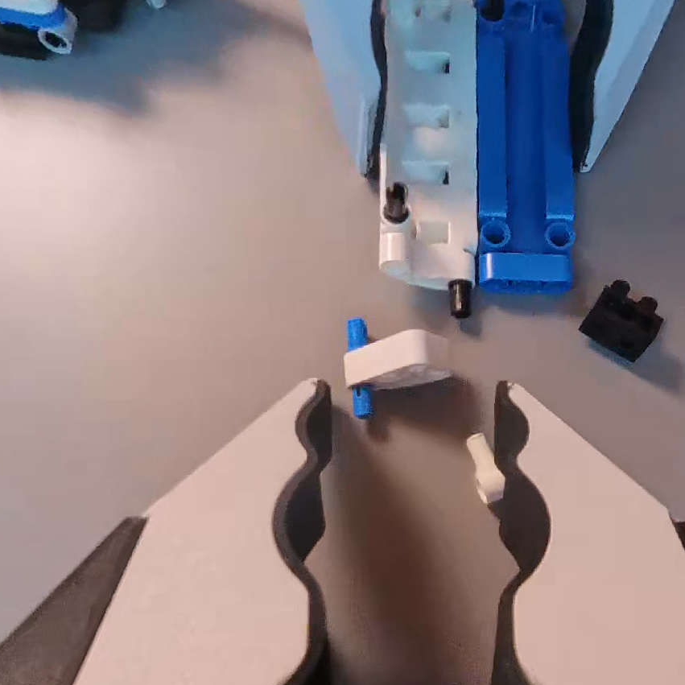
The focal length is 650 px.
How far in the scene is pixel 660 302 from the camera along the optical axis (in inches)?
6.40

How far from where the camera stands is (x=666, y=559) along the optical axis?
0.260 ft

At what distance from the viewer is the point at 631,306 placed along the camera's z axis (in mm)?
151

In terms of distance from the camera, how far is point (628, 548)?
0.268 feet

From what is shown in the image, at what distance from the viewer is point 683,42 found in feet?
0.623

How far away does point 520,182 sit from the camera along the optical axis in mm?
170

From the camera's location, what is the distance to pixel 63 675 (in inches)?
2.75

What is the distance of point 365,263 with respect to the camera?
17.0cm
